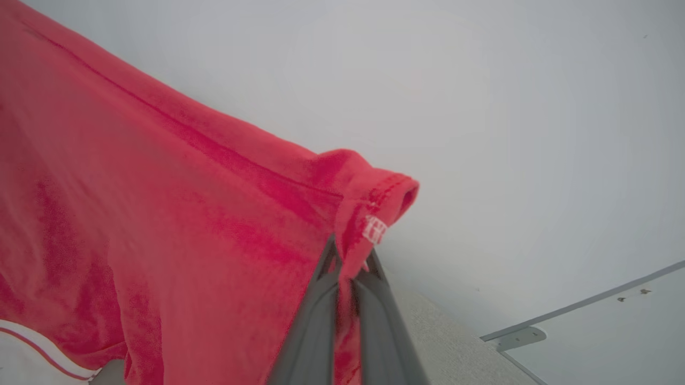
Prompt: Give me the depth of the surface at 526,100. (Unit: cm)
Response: 29.8 centimeters

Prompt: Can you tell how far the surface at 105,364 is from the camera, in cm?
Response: 28.8 centimeters

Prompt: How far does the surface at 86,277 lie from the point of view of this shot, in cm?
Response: 27.5 centimeters

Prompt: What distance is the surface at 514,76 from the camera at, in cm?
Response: 29.4 centimeters

